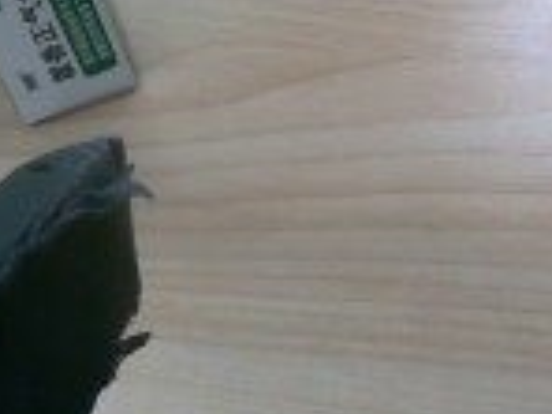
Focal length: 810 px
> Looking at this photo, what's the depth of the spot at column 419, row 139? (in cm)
approx. 17.8 cm
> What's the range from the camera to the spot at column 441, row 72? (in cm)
approx. 19.1 cm
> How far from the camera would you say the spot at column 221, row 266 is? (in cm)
approx. 16.3 cm
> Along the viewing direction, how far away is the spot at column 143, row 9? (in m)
approx. 0.227 m
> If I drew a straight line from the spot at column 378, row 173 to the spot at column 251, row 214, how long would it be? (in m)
approx. 0.028 m
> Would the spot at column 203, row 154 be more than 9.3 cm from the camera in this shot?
yep
